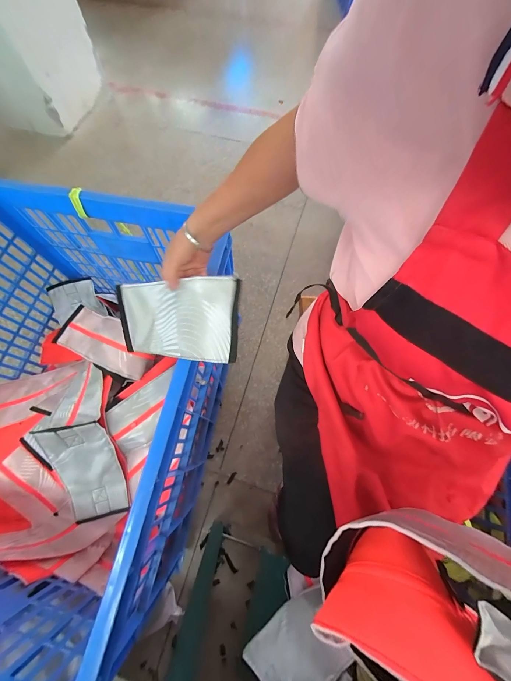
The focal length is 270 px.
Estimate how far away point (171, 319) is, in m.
0.46
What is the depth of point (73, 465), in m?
0.62
